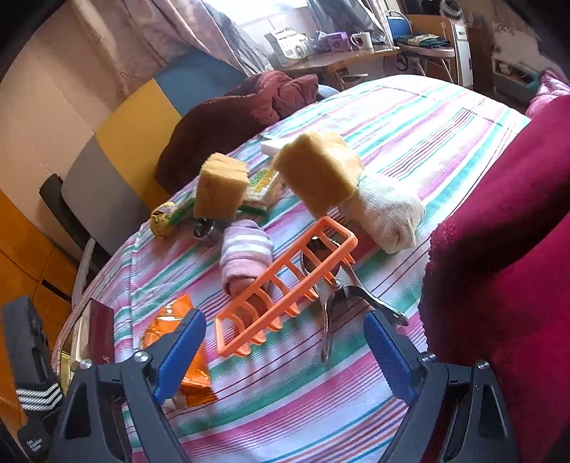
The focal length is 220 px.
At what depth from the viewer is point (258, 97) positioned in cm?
42.3

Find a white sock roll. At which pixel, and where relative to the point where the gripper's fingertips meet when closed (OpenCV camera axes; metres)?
[388, 217], offset (0.081, -0.061, 0.028)

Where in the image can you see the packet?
[166,317]

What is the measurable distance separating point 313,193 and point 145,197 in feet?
3.094

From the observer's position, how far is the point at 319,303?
0.592 ft

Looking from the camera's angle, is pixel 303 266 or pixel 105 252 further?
pixel 105 252

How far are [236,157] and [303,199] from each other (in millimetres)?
270

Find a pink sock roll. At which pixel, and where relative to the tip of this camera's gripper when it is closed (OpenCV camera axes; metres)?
[246, 253], offset (-0.036, -0.033, 0.069)

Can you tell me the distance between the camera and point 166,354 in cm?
7.1

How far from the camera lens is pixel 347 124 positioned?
334 mm

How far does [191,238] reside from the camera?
31.7cm

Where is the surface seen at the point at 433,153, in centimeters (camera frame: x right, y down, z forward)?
(19.8, -12.8, 22.1)

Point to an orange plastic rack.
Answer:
(289, 278)

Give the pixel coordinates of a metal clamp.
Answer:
(335,303)

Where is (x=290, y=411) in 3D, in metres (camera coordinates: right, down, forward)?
(0.005, 0.125, 0.135)

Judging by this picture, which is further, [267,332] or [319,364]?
[267,332]

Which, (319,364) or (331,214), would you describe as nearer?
(319,364)

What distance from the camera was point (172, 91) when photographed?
65.6 cm

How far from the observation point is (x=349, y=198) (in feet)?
0.591

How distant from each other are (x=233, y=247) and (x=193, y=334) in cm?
11.8

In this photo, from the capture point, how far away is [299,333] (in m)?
0.173

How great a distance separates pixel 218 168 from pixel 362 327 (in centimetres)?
23.3
